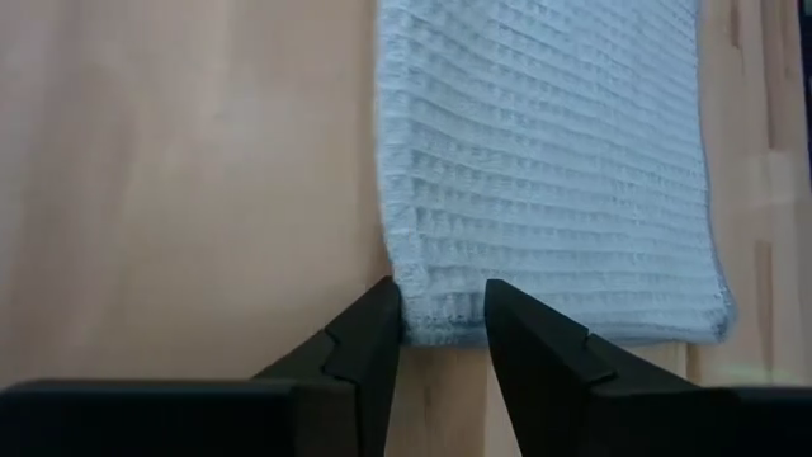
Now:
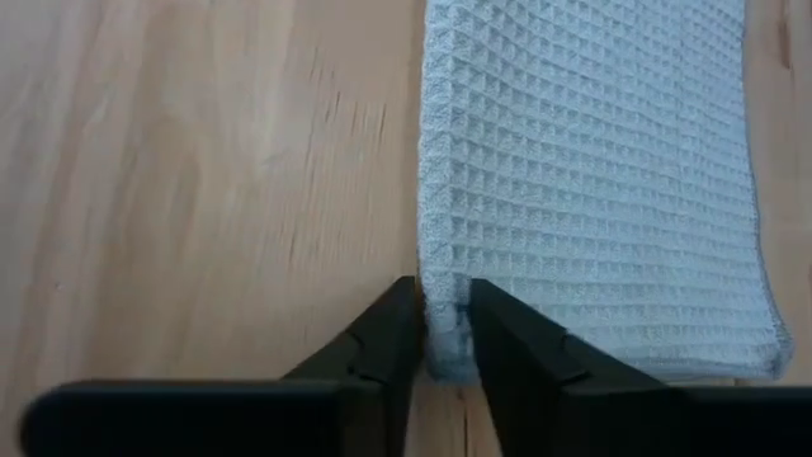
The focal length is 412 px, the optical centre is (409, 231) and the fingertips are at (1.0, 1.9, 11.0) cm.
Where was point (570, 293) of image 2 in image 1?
[530, 260]
